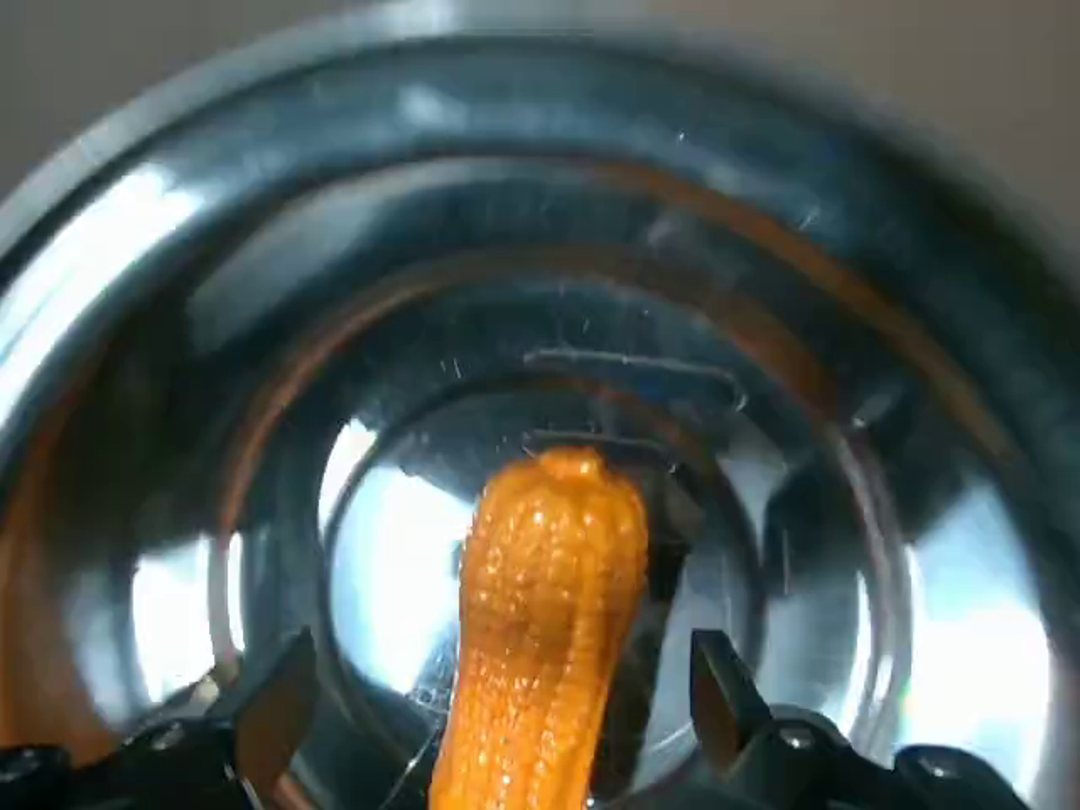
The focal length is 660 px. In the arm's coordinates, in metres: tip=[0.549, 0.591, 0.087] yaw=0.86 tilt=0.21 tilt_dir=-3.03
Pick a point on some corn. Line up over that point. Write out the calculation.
Corn: at (547, 572)
Spot straight below the gripper: (506, 635)
Error right in the image ≈ 0.010 m
Error up in the image ≈ 0.016 m
Image right, in the arm's axes = (cos(yaw), sin(yaw)) = (cos(0.86), sin(0.86)) = (0.652, 0.758)
Image up, in the arm's axes = (-sin(yaw), cos(yaw)) = (-0.758, 0.652)
Move = error right · image right + error up · image up = 0.010 · (0.652, 0.758) + 0.016 · (-0.758, 0.652) = (-0.006, 0.018) m
New position = tip + move = (0.549, 0.591) + (-0.006, 0.018) = (0.543, 0.609) m
Distance to move = √((-0.006)² + 0.018²) = 0.019 m
Lined up to begin with (within 0.02 m)? 0.019 < 0.02, so yes
